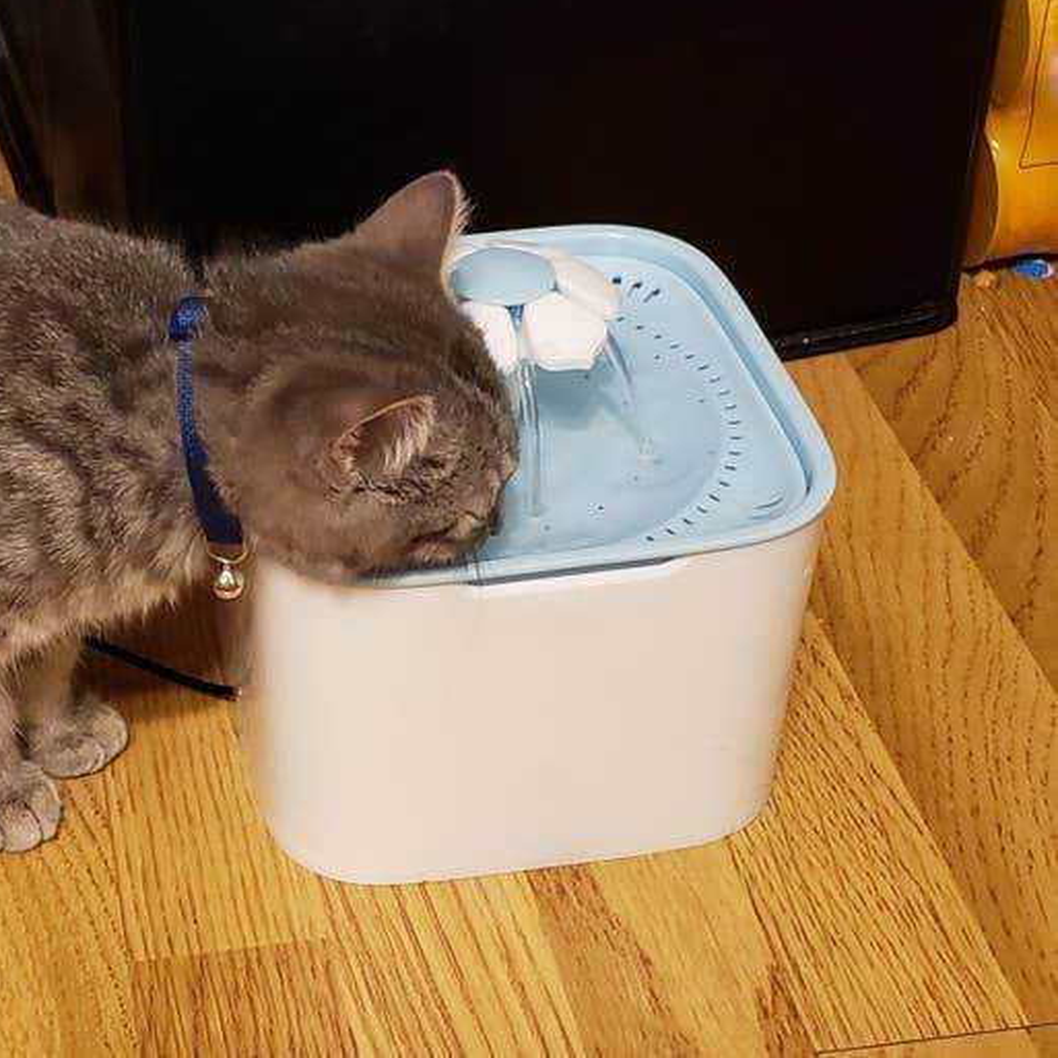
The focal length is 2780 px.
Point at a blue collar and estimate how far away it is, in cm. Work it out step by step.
Pixel: (196, 456)
Endpoints: (176, 304), (229, 597)
Span in the image = sqrt((229 - 176)^2 + (597 - 304)^2) = 298 px
Physical span ≈ 9.3 cm
Distance = focal length * physical span / span in the image = 2780 * 9.3 / 298 = 86.8 cm
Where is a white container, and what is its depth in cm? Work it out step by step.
Pixel: (568, 617)
Endpoints: (339, 877), (784, 376)
Span in the image = sqrt((784 - 339)^2 + (877 - 376)^2) = 670 px
Physical span ≈ 22.0 cm
Distance = focal length * physical span / span in the image = 2780 * 22.0 / 670 = 91.3 cm
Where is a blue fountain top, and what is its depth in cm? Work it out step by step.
Pixel: (660, 403)
Endpoints: (594, 568), (710, 262)
Span in the image = sqrt((710 - 594)^2 + (568 - 262)^2) = 327 px
Physical span ≈ 10.9 cm
Distance = focal length * physical span / span in the image = 2780 * 10.9 / 327 = 92.7 cm
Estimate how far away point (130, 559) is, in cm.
88.9
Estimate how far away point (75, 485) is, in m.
0.88
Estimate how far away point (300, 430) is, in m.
0.82
